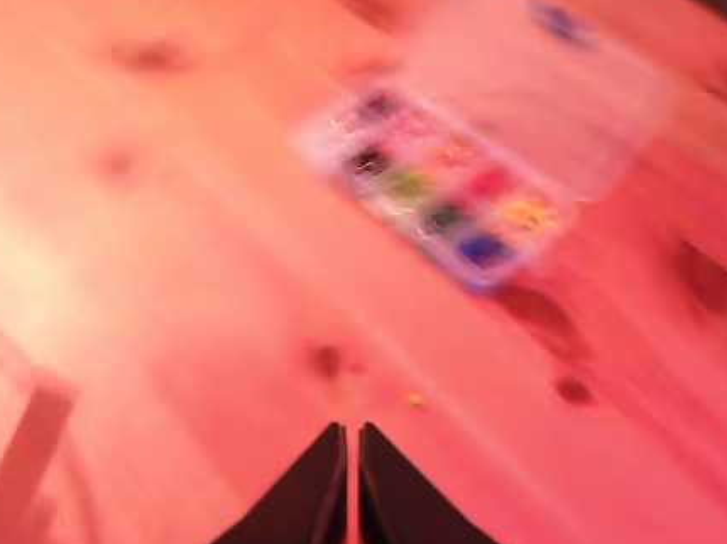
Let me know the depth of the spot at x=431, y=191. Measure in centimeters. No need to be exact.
approx. 36 cm

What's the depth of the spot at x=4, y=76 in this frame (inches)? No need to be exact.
approx. 17 in

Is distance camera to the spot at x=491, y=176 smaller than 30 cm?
no

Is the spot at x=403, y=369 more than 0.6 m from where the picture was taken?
no

